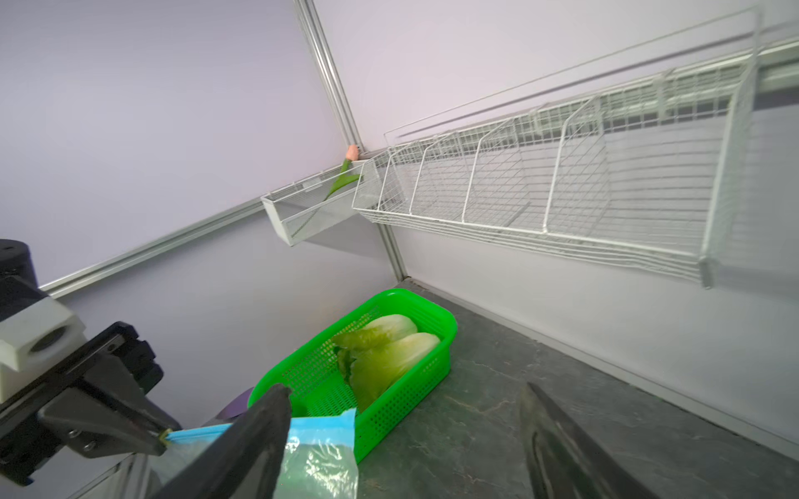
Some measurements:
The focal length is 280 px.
<question>The green basket at (415, 389) - right of the hand or not? (Y/N)</question>
<answer>Y</answer>
<question>How far must I push the gripper forward so the fingertips line up with the green basket at (415, 389)?</question>
<answer>265 mm</answer>
